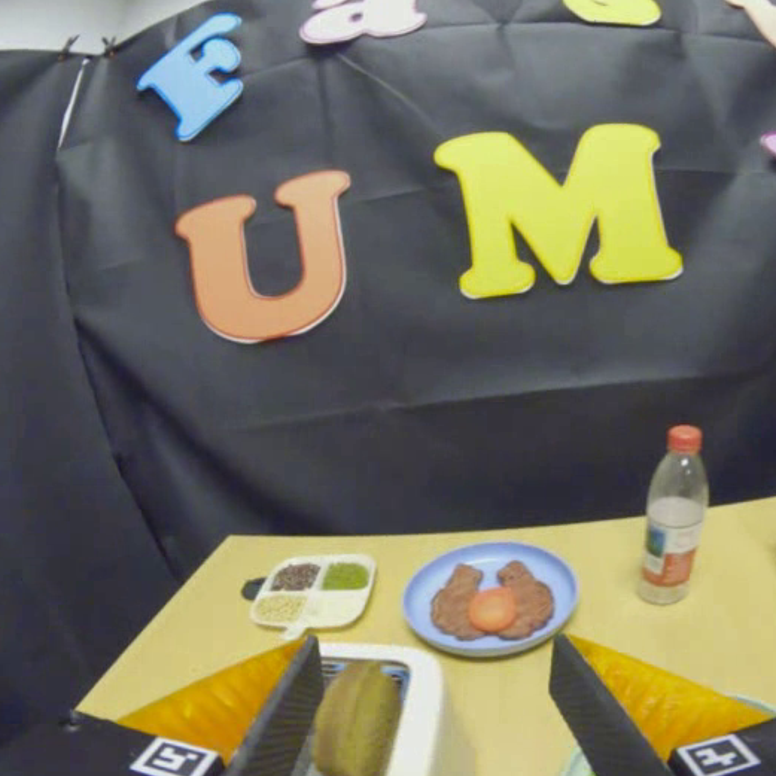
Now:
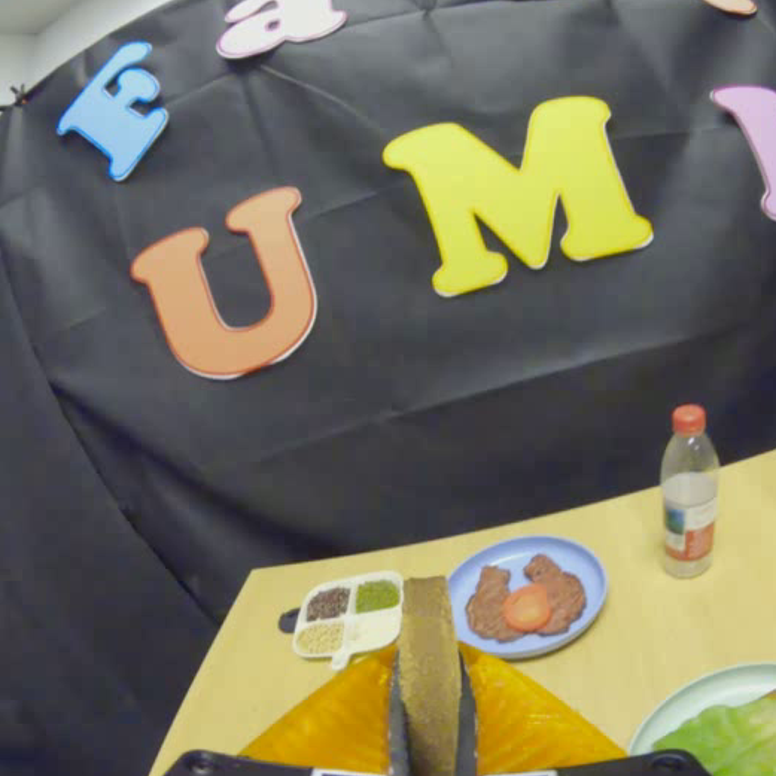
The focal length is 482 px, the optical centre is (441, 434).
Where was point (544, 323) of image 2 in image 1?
[560, 339]
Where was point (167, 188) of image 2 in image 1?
[226, 155]
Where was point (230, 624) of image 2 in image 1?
[192, 584]
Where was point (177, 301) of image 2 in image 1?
[213, 262]
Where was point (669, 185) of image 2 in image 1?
[706, 221]
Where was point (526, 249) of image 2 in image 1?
[556, 264]
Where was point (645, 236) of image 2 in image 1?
[674, 268]
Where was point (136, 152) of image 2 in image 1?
[205, 117]
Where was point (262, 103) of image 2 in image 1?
[332, 89]
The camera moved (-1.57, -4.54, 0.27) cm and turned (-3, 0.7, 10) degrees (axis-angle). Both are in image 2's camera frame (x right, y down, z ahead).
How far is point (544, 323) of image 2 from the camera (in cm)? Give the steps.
Same point in image 1: (560, 339)
Lens distortion: too large to triangulate
Depth ≈ 72.7 cm
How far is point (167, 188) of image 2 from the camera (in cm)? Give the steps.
Same point in image 1: (226, 155)
Lens distortion: too large to triangulate
Depth ≈ 61.2 cm
